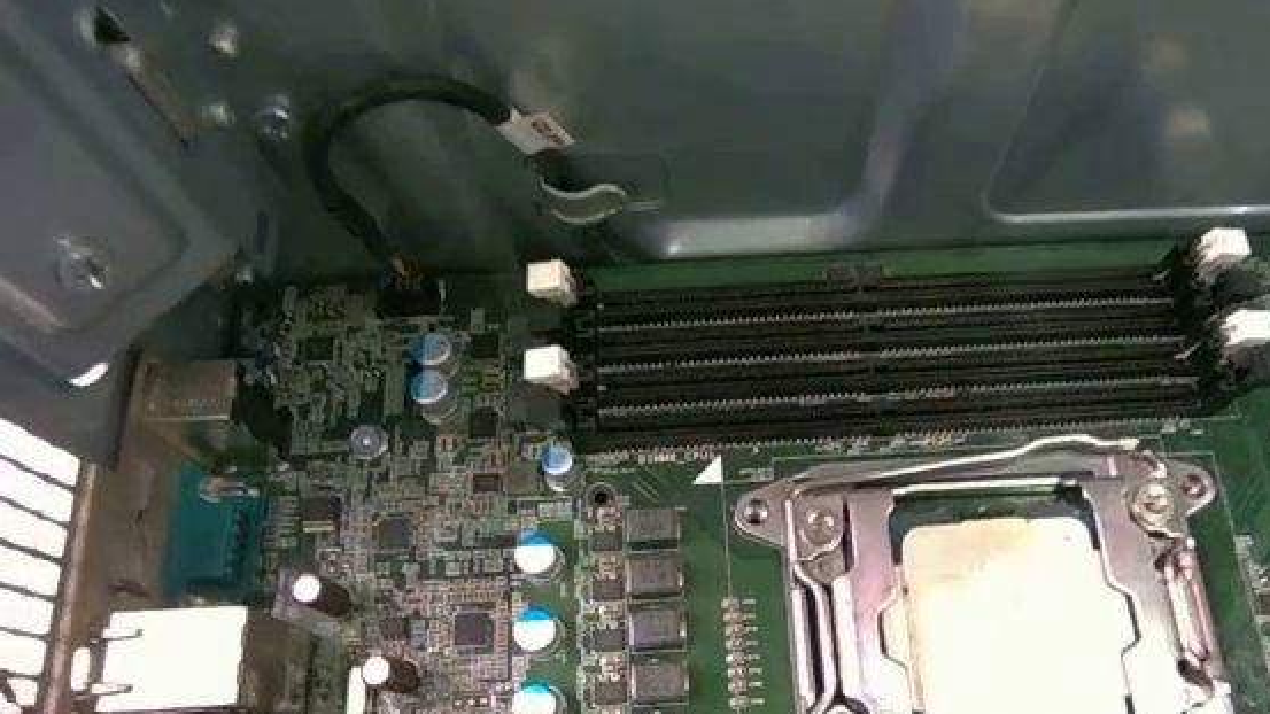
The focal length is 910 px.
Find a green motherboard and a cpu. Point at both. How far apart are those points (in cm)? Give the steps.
Green motherboard: pixel (460, 577), depth ≈ 18.8 cm
Cpu: pixel (1020, 621), depth ≈ 17.9 cm
Difference across the image ≈ 11.3 cm
Depth difference = 18.8 - 17.9 = 0.9 cm
Distance = √(difference across the image² + depth difference²) = √(11.3² + 0.9²) = 11.3 cm
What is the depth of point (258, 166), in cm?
16.5
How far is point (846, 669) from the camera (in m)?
0.178
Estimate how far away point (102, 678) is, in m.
0.151
